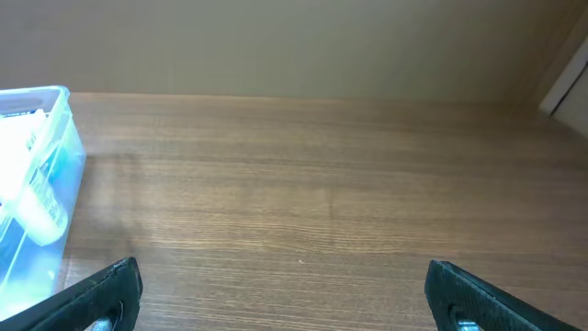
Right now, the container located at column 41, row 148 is 29 cm from the gripper tips.
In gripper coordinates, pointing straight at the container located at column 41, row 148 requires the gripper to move down.
